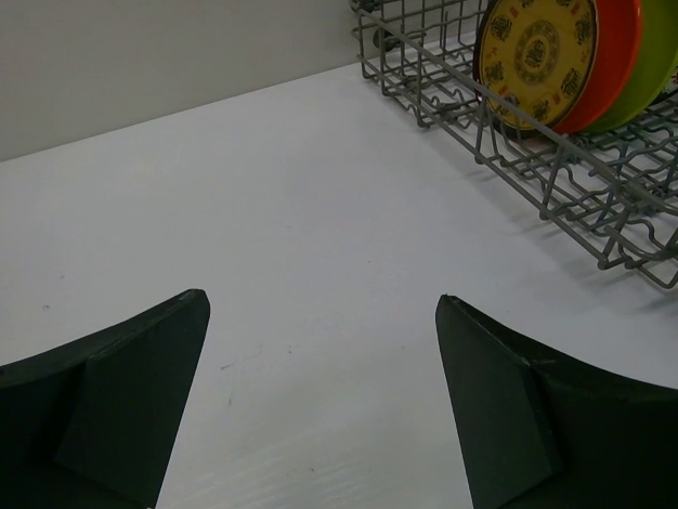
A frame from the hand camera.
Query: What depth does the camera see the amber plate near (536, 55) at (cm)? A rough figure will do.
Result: 40 cm
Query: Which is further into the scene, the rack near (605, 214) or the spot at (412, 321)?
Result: the rack near (605, 214)
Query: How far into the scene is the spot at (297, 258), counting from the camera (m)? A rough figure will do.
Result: 0.35 m
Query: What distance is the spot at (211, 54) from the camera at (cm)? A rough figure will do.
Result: 53 cm
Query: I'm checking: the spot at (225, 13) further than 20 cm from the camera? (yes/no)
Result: yes
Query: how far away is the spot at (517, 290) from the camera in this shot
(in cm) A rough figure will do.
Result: 31 cm
